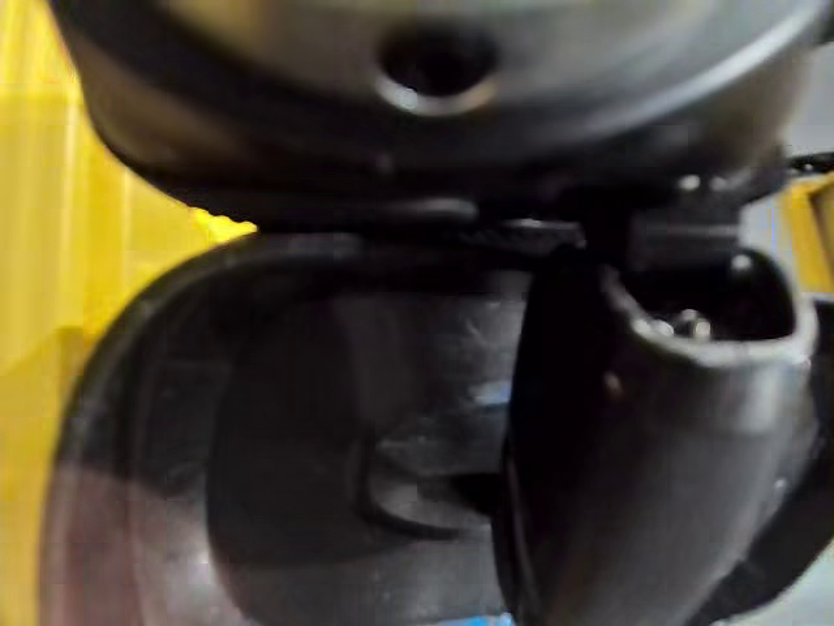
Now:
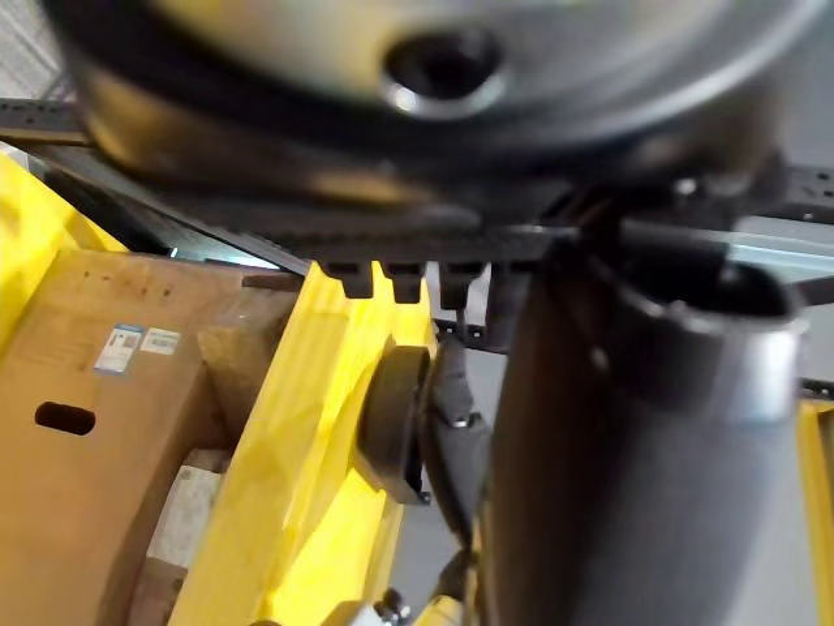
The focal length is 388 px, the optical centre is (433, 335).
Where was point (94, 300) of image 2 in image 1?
out of view
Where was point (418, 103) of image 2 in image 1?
moved
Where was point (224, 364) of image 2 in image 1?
out of view
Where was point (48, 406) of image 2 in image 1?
out of view
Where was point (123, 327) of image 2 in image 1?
out of view
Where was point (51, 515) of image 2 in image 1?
out of view
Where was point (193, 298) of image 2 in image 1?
out of view
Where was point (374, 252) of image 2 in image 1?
moved
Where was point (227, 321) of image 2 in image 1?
out of view
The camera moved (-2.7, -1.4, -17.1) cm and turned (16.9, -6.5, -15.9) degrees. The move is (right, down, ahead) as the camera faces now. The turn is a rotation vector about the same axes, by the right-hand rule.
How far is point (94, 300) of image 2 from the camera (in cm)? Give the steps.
In image 1: out of view, so can't triangulate
Estimated depth ≈ 51.2 cm
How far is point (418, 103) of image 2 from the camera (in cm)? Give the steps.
In image 1: it moved, so can't triangulate
Estimated depth ≈ 4.4 cm
